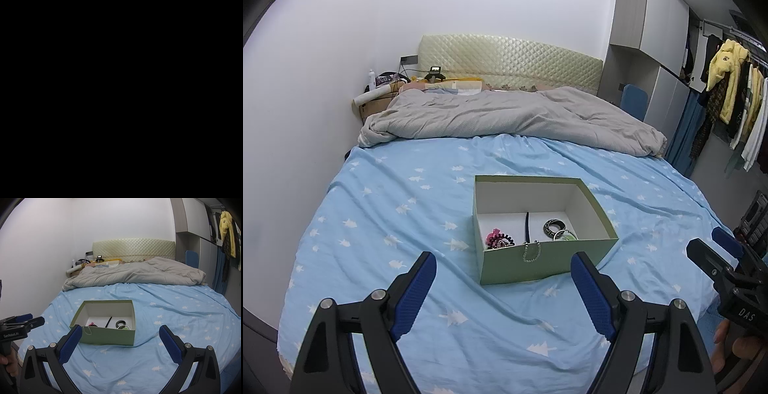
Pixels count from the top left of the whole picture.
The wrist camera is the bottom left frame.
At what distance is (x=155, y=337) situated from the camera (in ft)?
1.124

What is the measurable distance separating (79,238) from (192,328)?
2.289 meters

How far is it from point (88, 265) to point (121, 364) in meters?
1.563

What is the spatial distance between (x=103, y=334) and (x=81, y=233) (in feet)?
6.950

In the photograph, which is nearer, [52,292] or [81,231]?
[52,292]

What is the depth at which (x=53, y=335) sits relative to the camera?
1.193ft

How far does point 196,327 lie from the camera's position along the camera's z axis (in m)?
0.329

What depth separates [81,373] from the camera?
0.714 feet

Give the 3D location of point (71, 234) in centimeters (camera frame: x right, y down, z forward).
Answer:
(-102.6, -136.9, 144.4)

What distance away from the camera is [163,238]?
148.2 centimetres

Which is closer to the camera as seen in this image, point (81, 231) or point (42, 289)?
point (42, 289)

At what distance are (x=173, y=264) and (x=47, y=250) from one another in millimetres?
1756

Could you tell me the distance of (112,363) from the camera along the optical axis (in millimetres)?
265

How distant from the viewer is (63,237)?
120.1 cm

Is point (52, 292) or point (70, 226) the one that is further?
point (70, 226)

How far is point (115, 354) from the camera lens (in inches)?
11.74

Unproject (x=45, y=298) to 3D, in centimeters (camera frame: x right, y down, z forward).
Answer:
(-102.5, -0.3, 97.7)
